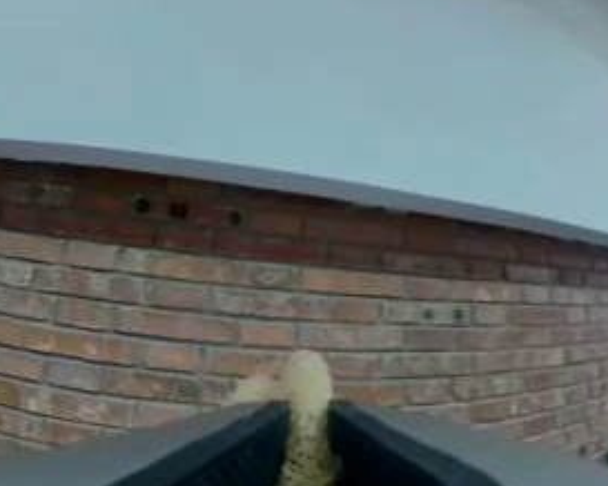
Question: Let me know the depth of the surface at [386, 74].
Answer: 697 mm

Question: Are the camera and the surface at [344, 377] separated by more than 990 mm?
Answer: Nope

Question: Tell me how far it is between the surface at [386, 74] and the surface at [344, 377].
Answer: 666 mm

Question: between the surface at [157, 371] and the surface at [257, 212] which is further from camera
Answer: The surface at [257, 212]

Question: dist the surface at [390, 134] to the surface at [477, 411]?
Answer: 672 mm

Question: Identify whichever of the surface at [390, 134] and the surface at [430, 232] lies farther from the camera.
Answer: The surface at [430, 232]

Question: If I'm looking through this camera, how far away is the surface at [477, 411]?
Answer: 705 mm

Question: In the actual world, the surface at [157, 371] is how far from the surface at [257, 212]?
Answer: 370 mm

